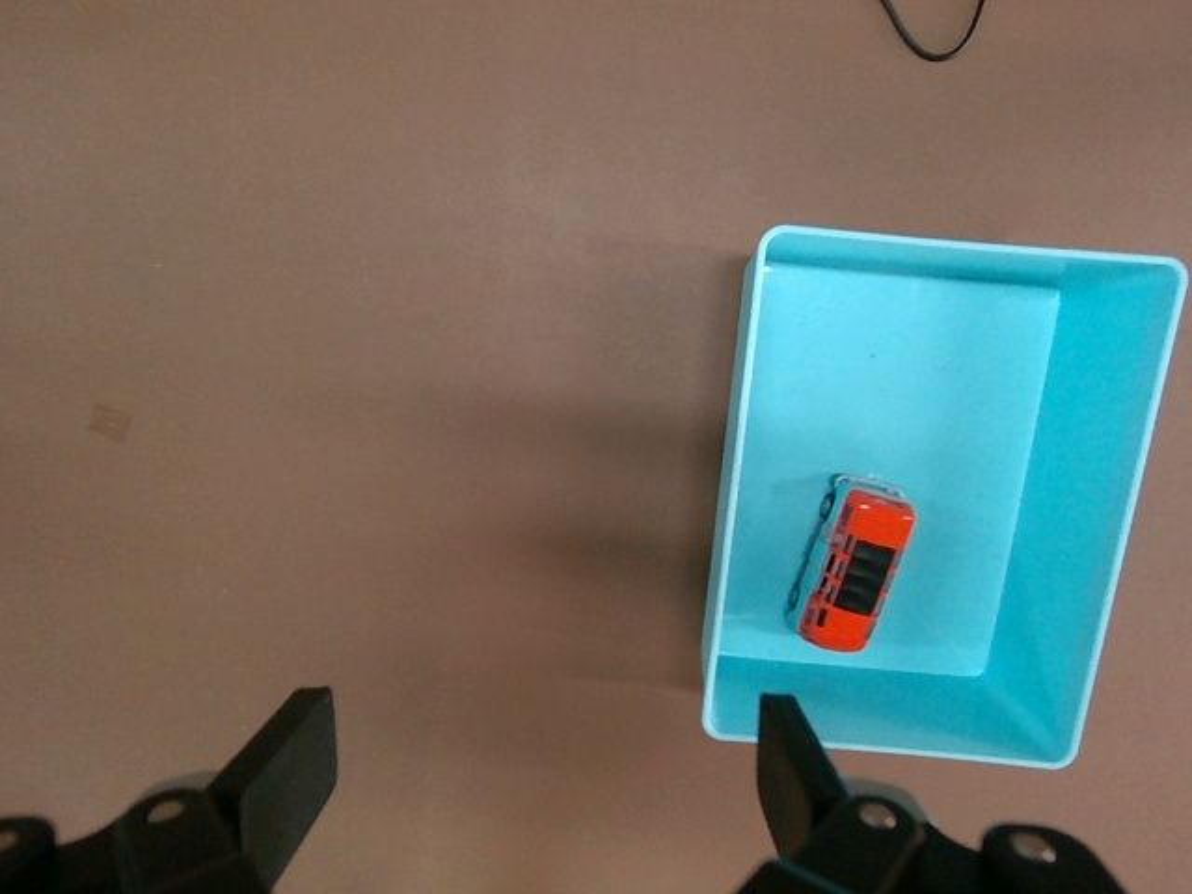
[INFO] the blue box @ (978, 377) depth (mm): 510
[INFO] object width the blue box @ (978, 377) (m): 0.247
